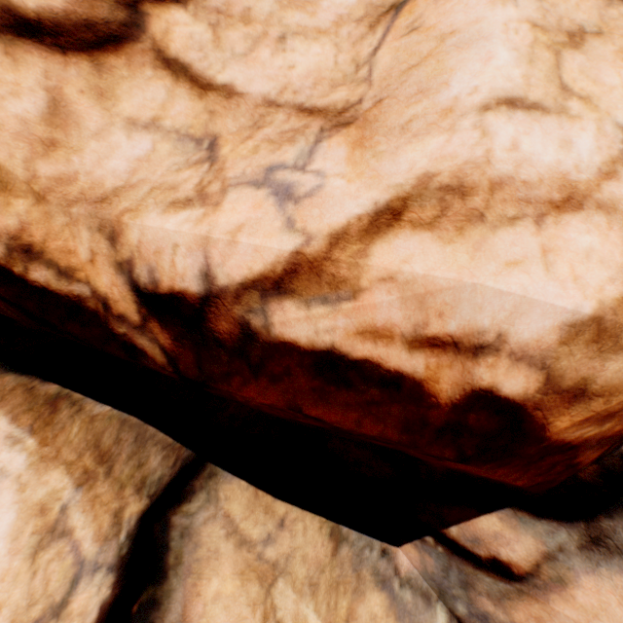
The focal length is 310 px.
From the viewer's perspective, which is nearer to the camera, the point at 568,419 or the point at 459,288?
the point at 459,288

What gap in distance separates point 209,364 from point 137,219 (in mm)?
1359

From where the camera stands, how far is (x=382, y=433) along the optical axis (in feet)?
8.46

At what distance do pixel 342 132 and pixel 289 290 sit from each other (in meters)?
1.62

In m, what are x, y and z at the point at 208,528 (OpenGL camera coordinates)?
(-1.30, -2.75, -3.95)

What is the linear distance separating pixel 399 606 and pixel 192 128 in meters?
5.78

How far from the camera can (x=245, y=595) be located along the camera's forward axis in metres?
3.55

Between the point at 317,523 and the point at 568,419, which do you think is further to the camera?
the point at 317,523

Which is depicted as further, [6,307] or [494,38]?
[6,307]

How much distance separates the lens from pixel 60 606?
9.46 feet

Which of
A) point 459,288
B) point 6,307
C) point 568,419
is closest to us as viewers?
point 459,288

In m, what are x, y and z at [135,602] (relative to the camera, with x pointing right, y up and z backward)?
(-1.90, -3.14, -3.37)

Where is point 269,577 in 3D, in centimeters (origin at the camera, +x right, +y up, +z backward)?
(-50, -314, -368)

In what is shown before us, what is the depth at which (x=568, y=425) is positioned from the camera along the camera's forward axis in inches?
90.8

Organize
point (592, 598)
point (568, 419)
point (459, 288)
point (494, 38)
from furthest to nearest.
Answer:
point (592, 598) > point (494, 38) > point (568, 419) > point (459, 288)

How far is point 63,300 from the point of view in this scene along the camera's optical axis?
2.91 metres

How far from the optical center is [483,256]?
1.98 m

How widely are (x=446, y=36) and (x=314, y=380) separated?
3298 millimetres

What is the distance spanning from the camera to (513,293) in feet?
6.42

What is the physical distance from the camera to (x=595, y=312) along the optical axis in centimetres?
198

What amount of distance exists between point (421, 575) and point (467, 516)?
1.25 metres

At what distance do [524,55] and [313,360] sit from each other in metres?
3.03

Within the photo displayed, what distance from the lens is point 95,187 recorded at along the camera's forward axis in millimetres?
2836
